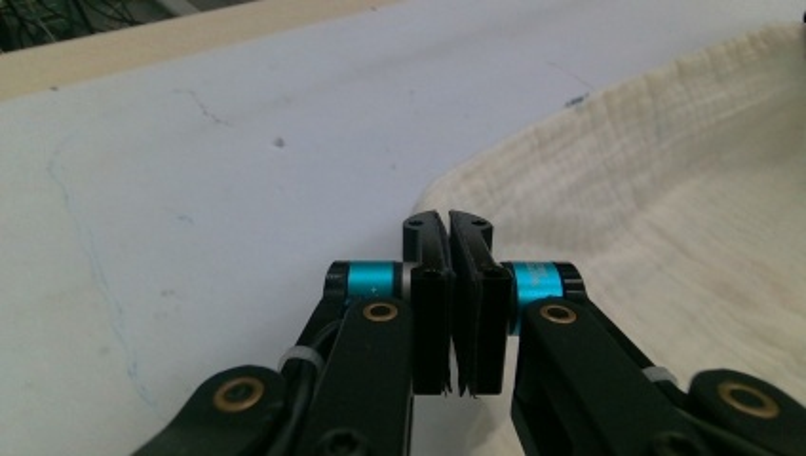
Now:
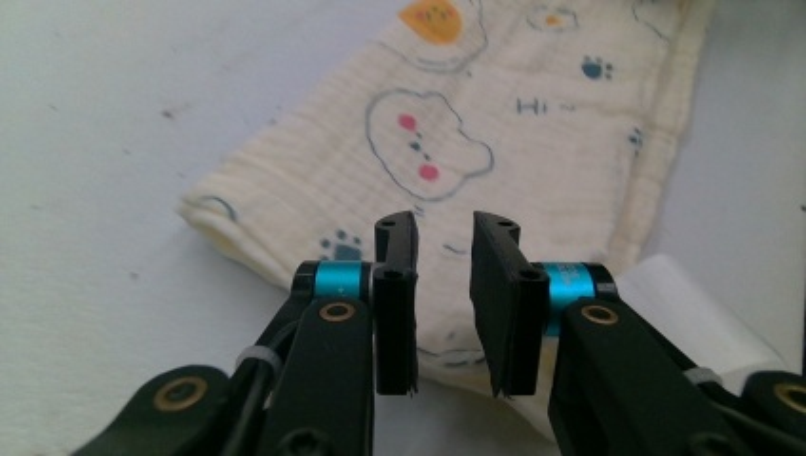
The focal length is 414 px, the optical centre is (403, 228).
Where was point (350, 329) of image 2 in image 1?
on the gripper
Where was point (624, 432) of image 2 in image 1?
on the gripper
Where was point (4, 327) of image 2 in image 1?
out of view
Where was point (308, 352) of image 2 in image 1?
on the gripper
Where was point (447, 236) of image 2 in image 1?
out of view
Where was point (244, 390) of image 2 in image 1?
on the gripper
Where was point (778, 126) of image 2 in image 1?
out of view
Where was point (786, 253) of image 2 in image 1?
out of view
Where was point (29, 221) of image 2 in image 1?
out of view
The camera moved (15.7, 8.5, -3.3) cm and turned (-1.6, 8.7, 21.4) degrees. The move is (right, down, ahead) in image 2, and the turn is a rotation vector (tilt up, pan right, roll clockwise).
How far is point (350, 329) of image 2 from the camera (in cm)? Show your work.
Same point in image 1: it moves with the camera, so can't triangulate
Depth ≈ 6.6 cm
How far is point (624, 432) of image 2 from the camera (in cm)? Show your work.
Same point in image 1: it moves with the camera, so can't triangulate
Depth ≈ 5.0 cm
